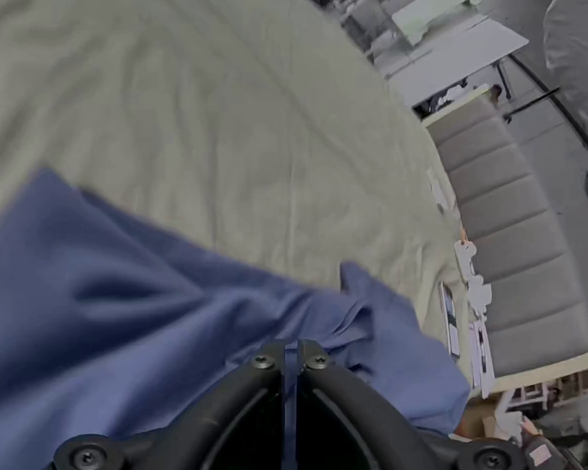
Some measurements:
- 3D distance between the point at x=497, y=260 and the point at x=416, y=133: 52.6cm.
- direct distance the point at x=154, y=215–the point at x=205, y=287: 5.0cm.
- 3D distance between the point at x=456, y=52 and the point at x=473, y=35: 37.1cm.
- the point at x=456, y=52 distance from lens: 239.7cm.
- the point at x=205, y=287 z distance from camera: 15.4cm.
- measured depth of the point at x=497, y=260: 79.4cm.
